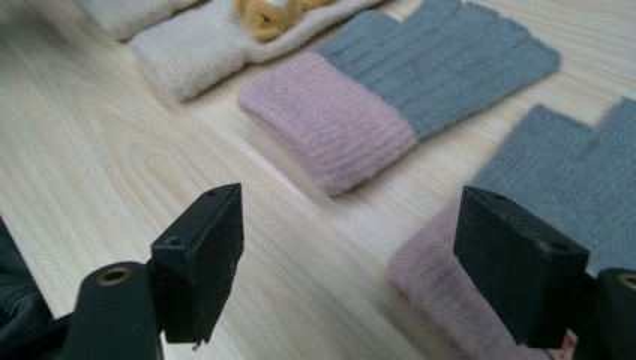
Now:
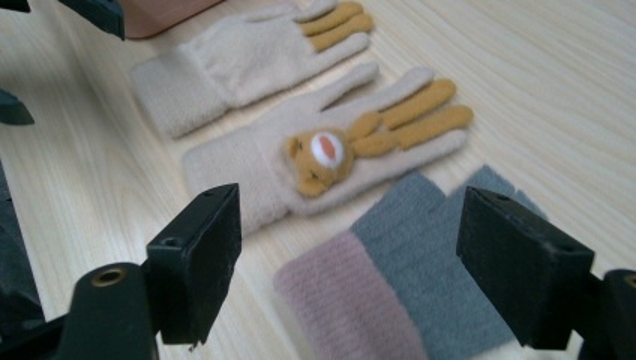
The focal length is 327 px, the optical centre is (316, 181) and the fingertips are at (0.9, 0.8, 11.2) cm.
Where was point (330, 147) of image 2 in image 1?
out of view
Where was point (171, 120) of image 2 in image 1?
[116, 17]
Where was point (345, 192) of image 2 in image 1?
[300, 32]
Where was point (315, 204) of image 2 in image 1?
[272, 46]
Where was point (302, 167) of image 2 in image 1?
[252, 14]
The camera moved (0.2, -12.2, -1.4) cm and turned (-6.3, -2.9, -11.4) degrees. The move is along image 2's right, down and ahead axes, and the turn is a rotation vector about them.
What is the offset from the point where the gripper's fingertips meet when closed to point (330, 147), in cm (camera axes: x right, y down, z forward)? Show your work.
In image 1: out of view, so can't triangulate
Depth by eye ≈ 19.7 cm
Right of the camera = (x − centre x) × depth / focal length = (330 − 316) × 19.7 / 327 = 0.8 cm
Down from the camera = (y − centre y) × depth / focal length = (147 − 181) × 19.7 / 327 = -2.0 cm
From the fingertips = (right, down, depth) − fingertips = (0.8, -2.0, 19.7) − (0.9, 0.8, 11.2) = (-0.1, -2.8, 8.5) cm
Between the fingers? no
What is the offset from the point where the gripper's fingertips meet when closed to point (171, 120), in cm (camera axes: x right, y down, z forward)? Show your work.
In image 1: (116, 17)
Lens distortion: small
Without the rotation = (116, 17) rotated by (6.3, 2.9, 11.4) degrees = (166, -63)
Shift in y = -63 − 120 = -183 px
Pixels from centre = -63 − 181 = -244 px
Depth = (focal length × move down − pixels from centre × move ahead) / shift = (327 × (-12.2) − (-244) × (-1.4)) / (-183) = (-3989.4 − 341.6) / (-183) = -4331 / (-183) = 23.7 cm
Right of the camera = (x − centre x) × depth / focal length = (171 − 316) × 23.7 / 327 = -10.5 cm
Down from the camera = (y − centre y) × depth / focal length = (120 − 181) × 23.7 / 327 = -4.4 cm
From the fingertips = (right, down, depth) − fingertips = (-10.5, -4.4, 23.7) − (0.9, 0.8, 11.2) = (-11.4, -5.2, 12.5) cm
Between the fingers? no
